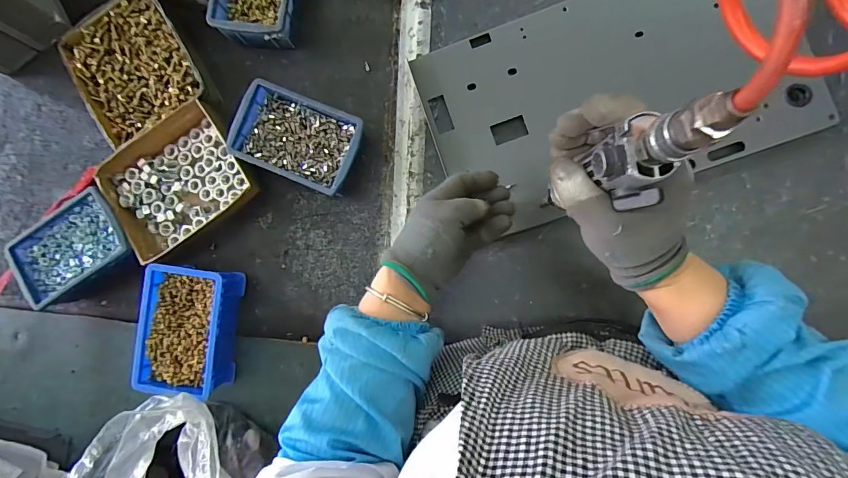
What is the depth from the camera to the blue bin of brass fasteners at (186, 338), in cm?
46.8
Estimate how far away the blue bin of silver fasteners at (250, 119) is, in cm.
47.5
